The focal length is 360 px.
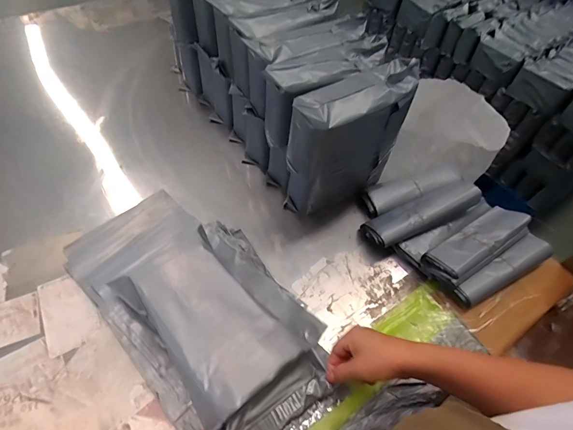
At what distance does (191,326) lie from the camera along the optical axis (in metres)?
0.47

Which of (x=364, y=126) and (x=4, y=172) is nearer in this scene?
(x=364, y=126)

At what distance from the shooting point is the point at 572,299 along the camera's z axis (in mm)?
605

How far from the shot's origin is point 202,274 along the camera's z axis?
0.51 m

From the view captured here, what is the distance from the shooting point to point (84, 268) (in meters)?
0.58

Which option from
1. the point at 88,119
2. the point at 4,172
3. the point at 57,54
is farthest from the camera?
the point at 57,54

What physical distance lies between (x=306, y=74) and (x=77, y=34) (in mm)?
750

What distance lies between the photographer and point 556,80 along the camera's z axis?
881 mm

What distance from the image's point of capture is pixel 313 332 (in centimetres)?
52.0

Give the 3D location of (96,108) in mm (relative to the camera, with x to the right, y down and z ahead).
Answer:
(-417, -233, 789)

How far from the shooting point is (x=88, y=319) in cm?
54.1

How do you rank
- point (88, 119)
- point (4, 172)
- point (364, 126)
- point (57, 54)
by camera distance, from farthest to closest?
point (57, 54)
point (88, 119)
point (4, 172)
point (364, 126)

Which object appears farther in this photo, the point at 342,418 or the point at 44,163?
the point at 44,163

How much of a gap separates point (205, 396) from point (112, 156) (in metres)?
0.51

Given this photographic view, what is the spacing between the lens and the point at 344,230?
0.67m

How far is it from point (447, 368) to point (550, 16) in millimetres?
1003

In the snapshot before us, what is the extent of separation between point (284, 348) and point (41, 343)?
356 millimetres

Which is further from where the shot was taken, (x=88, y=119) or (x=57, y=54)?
(x=57, y=54)

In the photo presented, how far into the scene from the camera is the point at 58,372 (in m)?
0.50

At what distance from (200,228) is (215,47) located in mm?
392

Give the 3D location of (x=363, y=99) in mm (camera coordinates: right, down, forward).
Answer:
(114, -171, 532)

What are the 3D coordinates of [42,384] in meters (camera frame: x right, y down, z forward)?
(-0.331, 0.230, 0.488)

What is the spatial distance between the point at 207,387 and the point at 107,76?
2.521 ft
